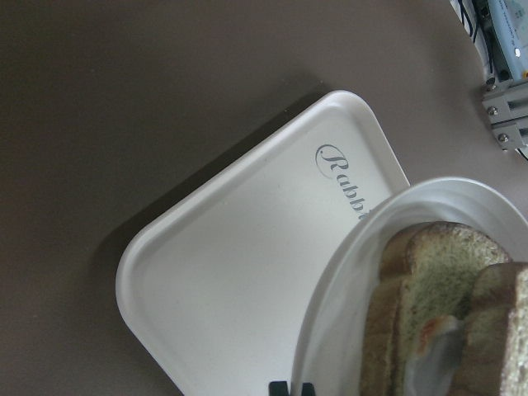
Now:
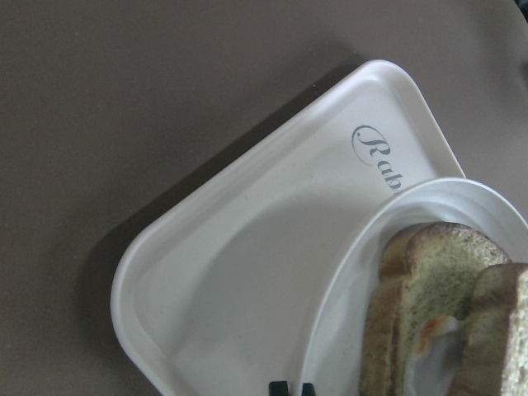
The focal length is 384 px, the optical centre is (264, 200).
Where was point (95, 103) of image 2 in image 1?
[106, 126]
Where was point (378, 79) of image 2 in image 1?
[340, 106]
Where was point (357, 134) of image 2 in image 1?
[320, 151]
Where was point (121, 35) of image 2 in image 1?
[128, 70]
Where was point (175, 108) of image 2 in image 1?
[170, 130]
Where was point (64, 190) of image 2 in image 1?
[81, 195]
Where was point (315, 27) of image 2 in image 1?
[288, 61]
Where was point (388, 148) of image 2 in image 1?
[346, 163]
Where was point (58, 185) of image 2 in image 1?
[76, 191]
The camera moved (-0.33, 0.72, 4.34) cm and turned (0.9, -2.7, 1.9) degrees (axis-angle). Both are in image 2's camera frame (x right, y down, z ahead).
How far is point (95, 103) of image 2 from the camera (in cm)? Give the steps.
In image 1: (106, 126)
Lens distortion: small
With the camera's turn undone = (106, 126) rotated by (-0.9, 2.7, -1.9) degrees = (125, 138)
Parallax in y = 138 − 103 = 35 px
Pixels from centre = 138 − 200 = -62 px
Depth = (focal length × move down − pixels from centre × move ahead) ÷ parallax = (384 × 0.72 − (-62) × 4.34) ÷ 35 = (276.48 − (-269.08)) ÷ 35 = 545.56 ÷ 35 = 15.6 cm
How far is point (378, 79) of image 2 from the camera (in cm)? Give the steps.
In image 1: (340, 106)
Lens distortion: small
With the camera's turn undone = (340, 106) rotated by (-0.9, 2.7, -1.9) degrees = (356, 109)
Parallax in y = 109 − 79 = 30 px
Pixels from centre = 109 − 200 = -91 px
Depth = (focal length × move down − pixels from centre × move ahead) ÷ parallax = (384 × 0.72 − (-91) × 4.34) ÷ 30 = (276.48 − (-394.94)) ÷ 30 = 671.42 ÷ 30 = 22.4 cm
